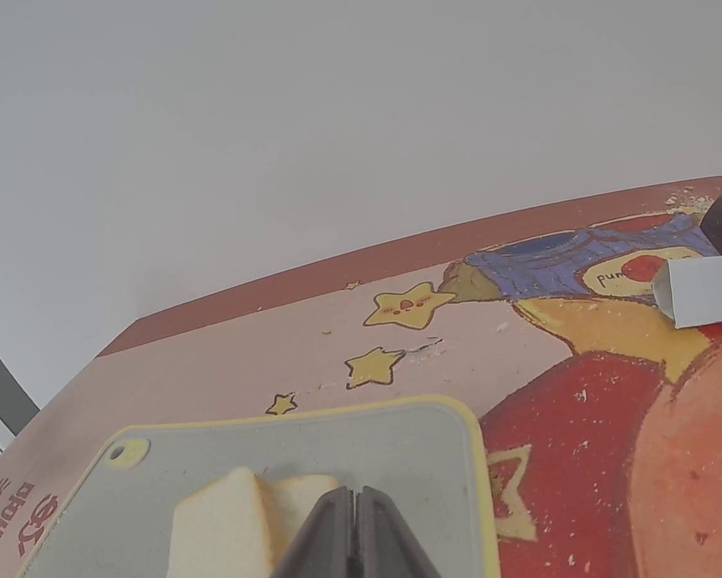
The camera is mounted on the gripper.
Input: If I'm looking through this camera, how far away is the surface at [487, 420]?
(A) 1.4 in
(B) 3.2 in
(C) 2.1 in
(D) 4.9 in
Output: D
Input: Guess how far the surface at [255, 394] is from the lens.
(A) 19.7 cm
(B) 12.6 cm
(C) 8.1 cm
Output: A
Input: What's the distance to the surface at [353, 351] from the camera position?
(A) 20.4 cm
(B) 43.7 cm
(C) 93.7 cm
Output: A
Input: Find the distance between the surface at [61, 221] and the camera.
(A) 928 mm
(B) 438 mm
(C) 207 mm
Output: B
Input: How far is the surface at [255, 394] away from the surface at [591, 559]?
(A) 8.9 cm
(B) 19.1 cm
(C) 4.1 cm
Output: B
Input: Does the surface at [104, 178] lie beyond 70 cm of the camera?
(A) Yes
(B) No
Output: B
